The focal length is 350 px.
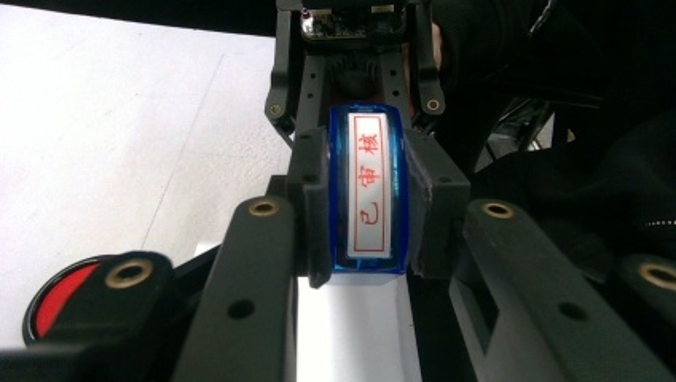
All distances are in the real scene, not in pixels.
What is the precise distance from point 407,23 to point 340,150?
0.092 meters

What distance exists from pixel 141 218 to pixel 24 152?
13.5 centimetres

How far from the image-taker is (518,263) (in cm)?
6.2

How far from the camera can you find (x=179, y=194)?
0.289 m

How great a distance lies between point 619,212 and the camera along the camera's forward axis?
0.266 metres

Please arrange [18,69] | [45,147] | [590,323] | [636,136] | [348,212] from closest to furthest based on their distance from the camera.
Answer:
[590,323] → [348,212] → [636,136] → [45,147] → [18,69]

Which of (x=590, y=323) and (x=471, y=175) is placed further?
(x=471, y=175)

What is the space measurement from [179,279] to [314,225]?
0.109ft

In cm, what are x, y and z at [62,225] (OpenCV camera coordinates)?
(-20.5, 2.6, 25.6)

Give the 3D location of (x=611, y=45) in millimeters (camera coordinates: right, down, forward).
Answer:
(259, -137, 322)

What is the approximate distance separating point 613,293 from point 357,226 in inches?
2.31

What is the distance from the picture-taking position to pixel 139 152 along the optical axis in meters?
0.315

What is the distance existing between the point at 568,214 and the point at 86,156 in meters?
0.430

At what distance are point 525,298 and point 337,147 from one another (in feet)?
0.217

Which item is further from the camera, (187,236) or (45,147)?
(45,147)

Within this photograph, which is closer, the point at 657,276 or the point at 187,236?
the point at 657,276

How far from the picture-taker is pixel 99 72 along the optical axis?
38.6cm

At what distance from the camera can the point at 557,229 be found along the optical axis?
30.4 cm

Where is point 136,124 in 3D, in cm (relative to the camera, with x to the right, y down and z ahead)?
(-19.7, -6.5, 33.9)

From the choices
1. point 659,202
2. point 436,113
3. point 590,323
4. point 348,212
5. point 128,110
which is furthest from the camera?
point 128,110

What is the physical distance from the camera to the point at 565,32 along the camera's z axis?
0.318 meters

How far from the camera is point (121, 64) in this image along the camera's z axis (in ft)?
1.320

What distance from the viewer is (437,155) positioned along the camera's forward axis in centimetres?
9.9
